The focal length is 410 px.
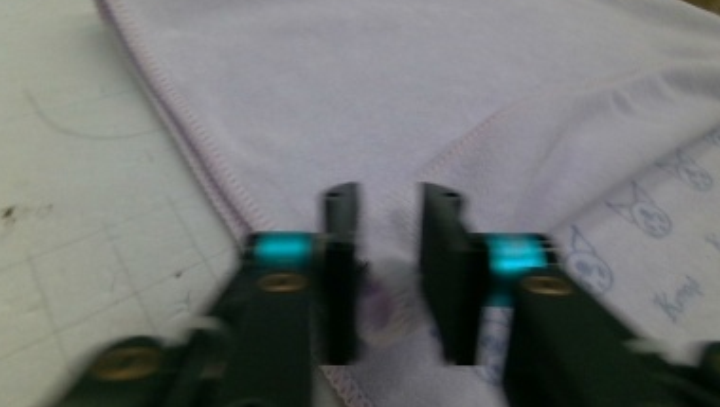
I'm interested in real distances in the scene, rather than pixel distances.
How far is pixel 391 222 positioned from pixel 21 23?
0.568 feet

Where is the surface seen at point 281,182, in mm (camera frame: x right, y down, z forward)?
(-26, -7, 135)

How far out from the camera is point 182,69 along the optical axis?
162 millimetres

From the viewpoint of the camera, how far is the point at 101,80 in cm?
15.6

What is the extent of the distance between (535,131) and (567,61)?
90 millimetres

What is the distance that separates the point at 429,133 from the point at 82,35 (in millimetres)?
153

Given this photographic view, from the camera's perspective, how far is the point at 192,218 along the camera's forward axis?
0.130 metres

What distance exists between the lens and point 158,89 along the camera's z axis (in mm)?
152

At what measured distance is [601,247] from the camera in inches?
6.57

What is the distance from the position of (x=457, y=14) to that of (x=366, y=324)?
210mm

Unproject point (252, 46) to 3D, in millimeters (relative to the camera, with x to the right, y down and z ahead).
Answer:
(-48, -70, 181)

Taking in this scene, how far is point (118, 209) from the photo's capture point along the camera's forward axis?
12.6 cm

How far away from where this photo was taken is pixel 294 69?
18.0 centimetres

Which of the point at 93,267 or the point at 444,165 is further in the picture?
the point at 444,165

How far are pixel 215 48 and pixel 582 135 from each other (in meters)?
0.170

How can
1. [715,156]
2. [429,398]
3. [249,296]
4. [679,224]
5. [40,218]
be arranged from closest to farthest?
1. [249,296]
2. [429,398]
3. [40,218]
4. [679,224]
5. [715,156]

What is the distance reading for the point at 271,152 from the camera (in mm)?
146

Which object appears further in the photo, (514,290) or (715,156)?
(715,156)

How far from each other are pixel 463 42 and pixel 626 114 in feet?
0.300

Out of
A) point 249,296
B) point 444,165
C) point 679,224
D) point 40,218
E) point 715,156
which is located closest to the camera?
point 249,296

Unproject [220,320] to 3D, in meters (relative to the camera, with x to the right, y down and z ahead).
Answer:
(-0.022, 0.019, 0.064)

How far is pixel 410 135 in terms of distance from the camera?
0.569 feet

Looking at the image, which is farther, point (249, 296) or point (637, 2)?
point (637, 2)
